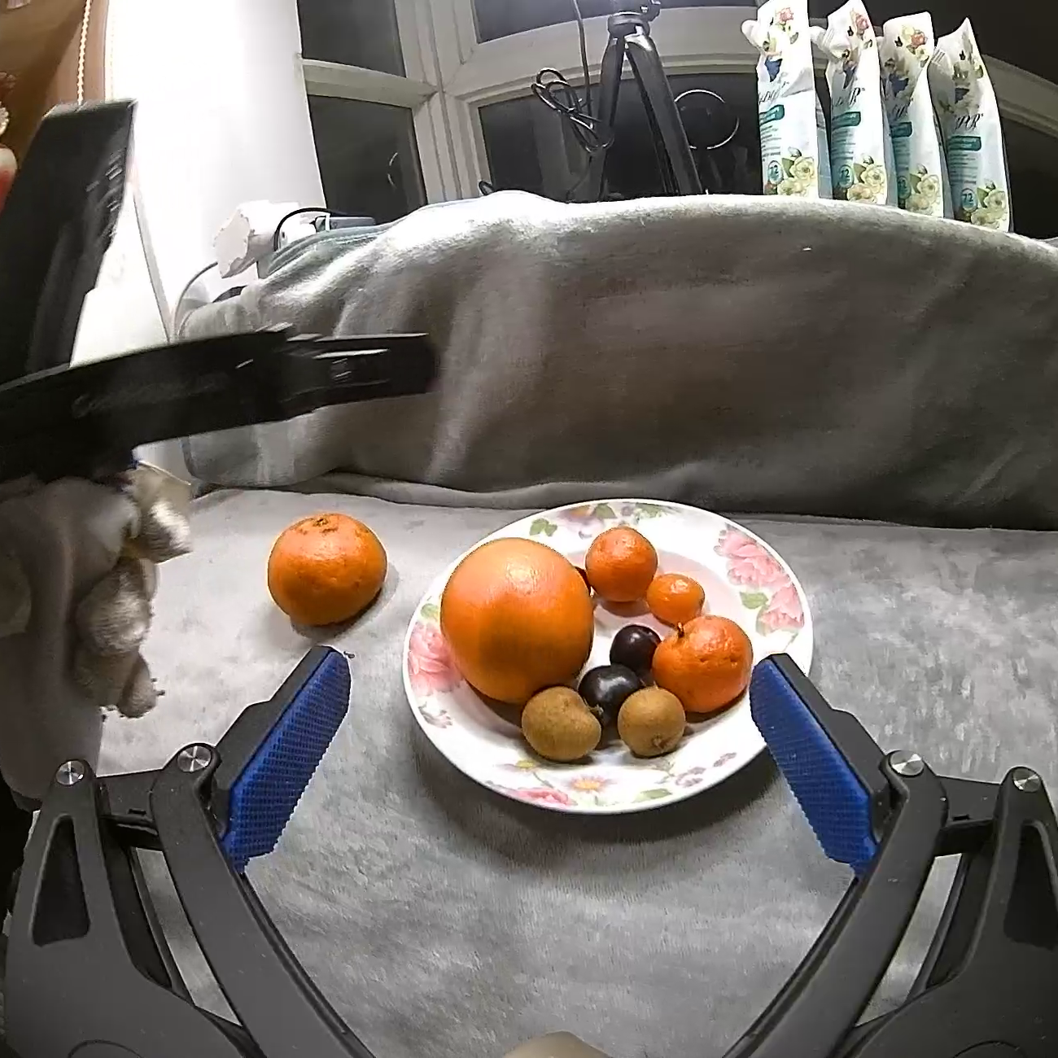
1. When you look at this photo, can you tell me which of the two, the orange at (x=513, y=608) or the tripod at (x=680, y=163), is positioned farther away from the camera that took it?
That would be the tripod.
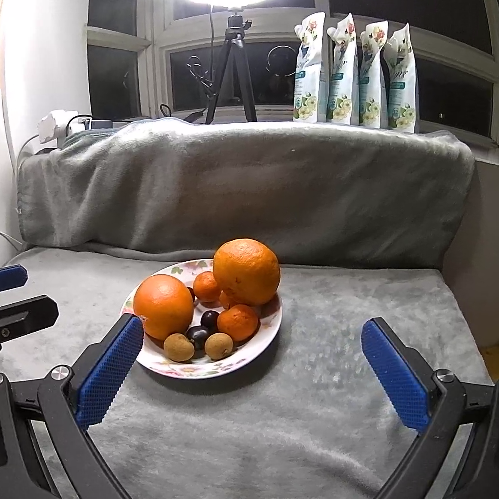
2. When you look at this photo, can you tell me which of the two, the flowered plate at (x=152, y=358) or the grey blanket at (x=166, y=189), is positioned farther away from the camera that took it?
That would be the grey blanket.
